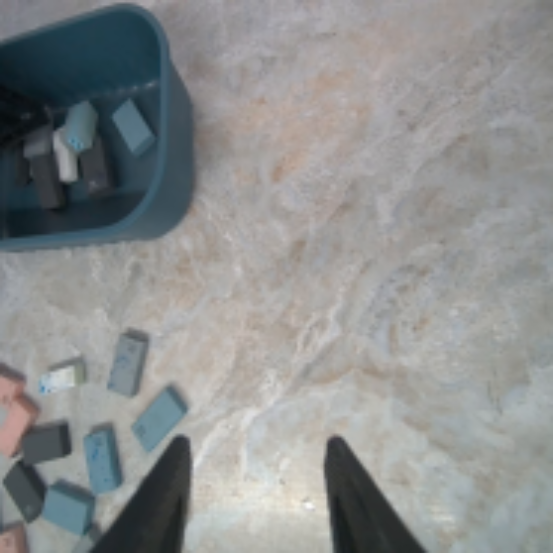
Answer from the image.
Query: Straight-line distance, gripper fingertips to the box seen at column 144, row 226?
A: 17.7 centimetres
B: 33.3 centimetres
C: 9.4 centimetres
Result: A
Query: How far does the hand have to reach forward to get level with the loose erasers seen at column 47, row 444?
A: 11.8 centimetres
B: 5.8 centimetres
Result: A
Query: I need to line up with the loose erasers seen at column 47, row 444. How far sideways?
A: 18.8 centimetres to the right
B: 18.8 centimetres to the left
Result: B
